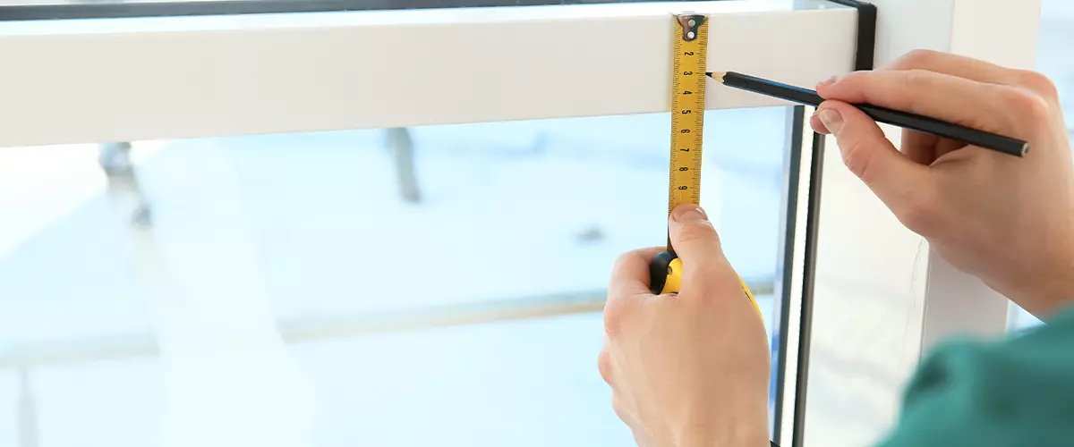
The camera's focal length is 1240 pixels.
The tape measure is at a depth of 68 centimetres.
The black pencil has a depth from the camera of 63 centimetres.
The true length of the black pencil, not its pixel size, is 16 centimetres.
